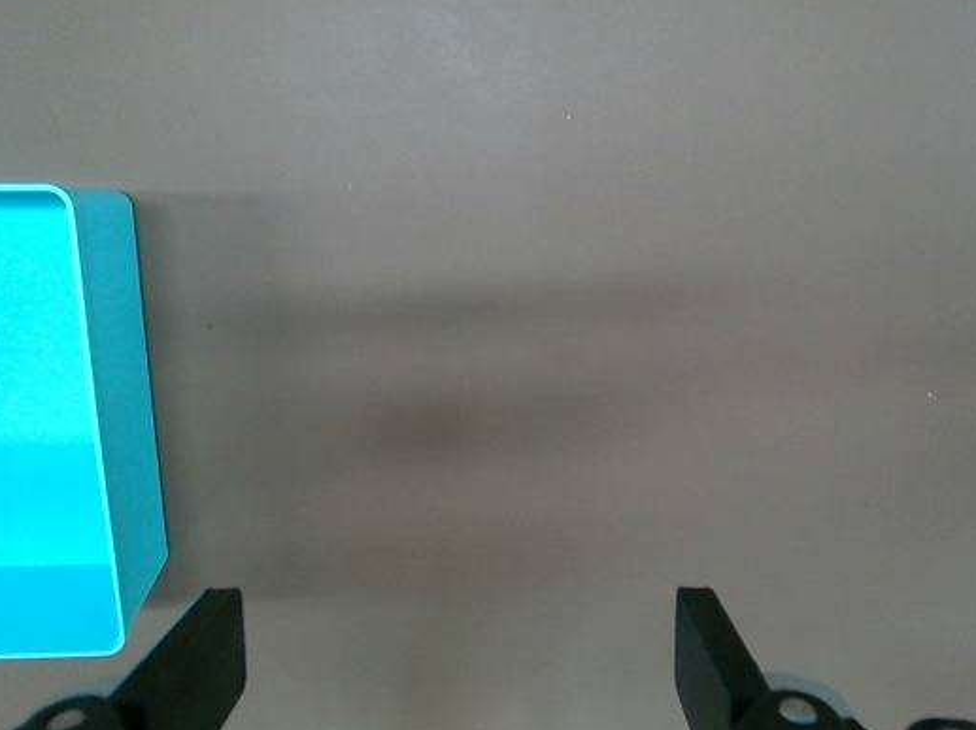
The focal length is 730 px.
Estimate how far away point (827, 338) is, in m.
0.583
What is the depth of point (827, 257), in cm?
56.7
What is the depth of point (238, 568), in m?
0.607
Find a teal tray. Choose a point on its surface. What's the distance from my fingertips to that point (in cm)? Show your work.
Where the fingertips would meet: at (461, 599), depth ≈ 16.4 cm
Teal tray: at (31, 493), depth ≈ 58.3 cm
Ahead = object depth - fingertip depth = 58.3 - 16.4 = 41.9 cm
Right of the fingertips ≈ -37.3 cm
Down from the fingertips ≈ 7.5 cm
Straight-line distance = √(ahead² + right² + down²) = √(41.9² + (-37.3)² + 7.5²) = 56.6 cm
